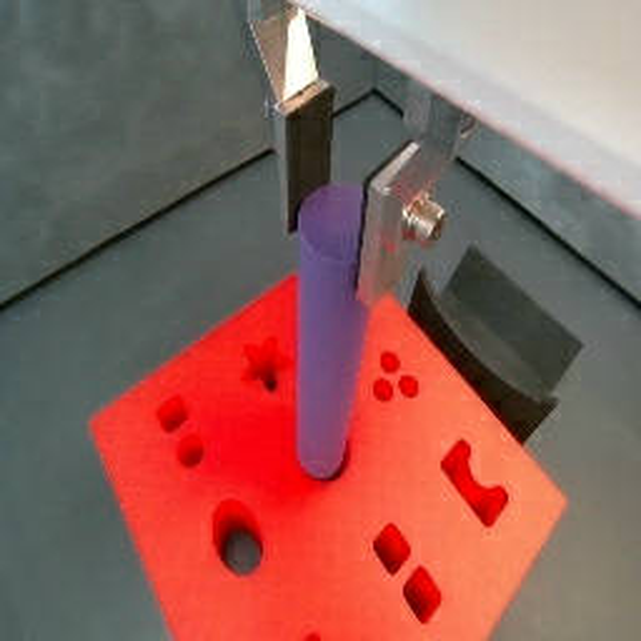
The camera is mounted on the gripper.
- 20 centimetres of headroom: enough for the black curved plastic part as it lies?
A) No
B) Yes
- B) Yes
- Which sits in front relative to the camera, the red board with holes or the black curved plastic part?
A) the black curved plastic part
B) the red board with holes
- B) the red board with holes
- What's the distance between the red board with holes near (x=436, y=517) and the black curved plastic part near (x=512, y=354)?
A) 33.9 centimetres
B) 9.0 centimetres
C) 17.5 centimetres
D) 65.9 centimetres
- C) 17.5 centimetres
